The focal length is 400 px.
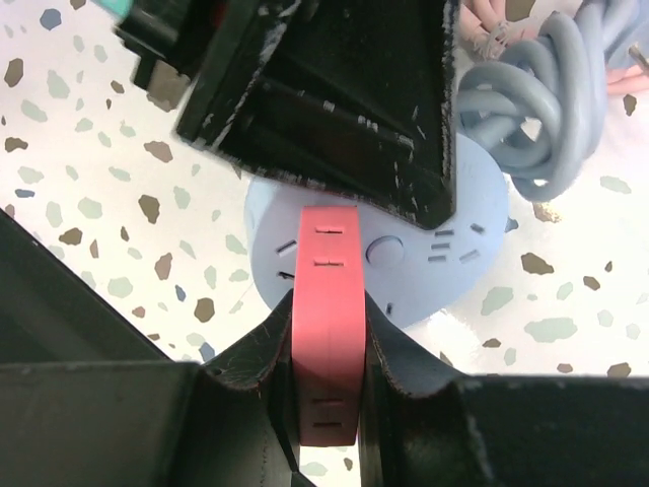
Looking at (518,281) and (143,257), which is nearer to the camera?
(518,281)

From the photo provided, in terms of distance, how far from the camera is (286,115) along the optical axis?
99 millimetres

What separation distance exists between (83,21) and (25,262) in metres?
0.172

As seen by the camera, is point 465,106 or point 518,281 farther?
point 518,281

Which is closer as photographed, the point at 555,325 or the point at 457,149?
the point at 457,149

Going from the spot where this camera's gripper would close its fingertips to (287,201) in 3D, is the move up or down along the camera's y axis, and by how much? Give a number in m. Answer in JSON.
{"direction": "up", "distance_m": 0.033}

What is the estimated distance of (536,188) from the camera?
0.468ft

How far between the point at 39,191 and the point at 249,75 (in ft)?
0.896

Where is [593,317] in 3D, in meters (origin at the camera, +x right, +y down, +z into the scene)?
(0.149, 0.038, 0.225)

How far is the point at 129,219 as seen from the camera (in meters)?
0.269

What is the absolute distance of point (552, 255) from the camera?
0.728ft

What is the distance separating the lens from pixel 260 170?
100 millimetres

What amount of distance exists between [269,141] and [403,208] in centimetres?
4.7

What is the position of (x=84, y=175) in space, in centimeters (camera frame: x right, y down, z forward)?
(-16.9, -5.1, 26.9)

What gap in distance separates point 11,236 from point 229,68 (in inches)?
11.82

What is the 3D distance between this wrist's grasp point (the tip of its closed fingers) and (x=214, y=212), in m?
0.137

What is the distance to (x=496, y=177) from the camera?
0.134 m

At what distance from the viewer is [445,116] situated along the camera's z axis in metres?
0.102

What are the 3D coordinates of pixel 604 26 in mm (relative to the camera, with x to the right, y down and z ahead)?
(84, -69, 122)

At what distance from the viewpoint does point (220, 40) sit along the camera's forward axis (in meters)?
0.076

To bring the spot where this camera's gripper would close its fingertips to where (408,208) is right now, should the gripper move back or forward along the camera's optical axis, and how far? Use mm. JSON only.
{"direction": "back", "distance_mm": 25}

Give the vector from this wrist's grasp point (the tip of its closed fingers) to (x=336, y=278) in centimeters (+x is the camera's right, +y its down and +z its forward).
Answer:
(0.2, -1.1, -4.8)

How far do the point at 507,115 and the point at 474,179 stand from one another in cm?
2.4

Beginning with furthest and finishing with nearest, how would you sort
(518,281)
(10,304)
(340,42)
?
(10,304) → (518,281) → (340,42)

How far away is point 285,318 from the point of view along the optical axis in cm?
10.9

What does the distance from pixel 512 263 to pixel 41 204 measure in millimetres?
317

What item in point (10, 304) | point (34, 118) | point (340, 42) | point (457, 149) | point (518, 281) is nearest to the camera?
point (340, 42)
